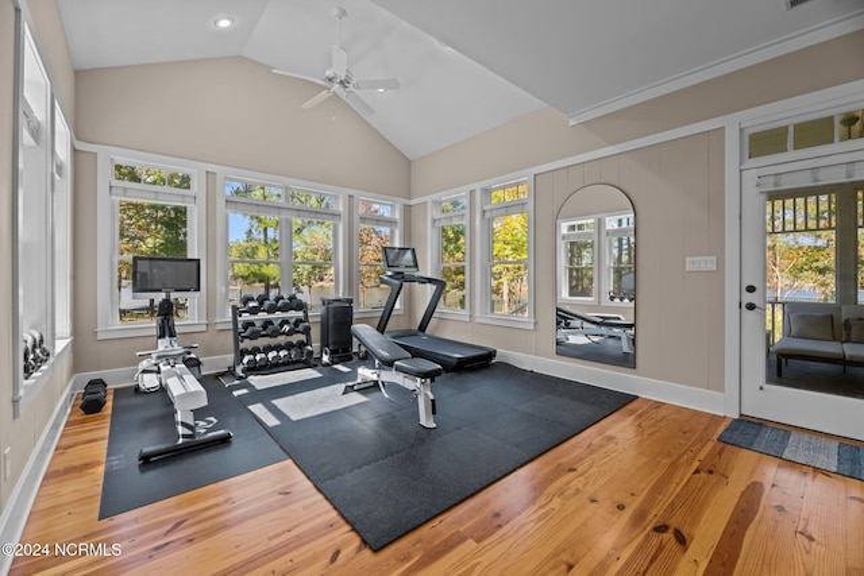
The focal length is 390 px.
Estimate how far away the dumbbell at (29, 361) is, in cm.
239.1
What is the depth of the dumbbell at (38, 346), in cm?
262.7
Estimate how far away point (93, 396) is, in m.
3.37
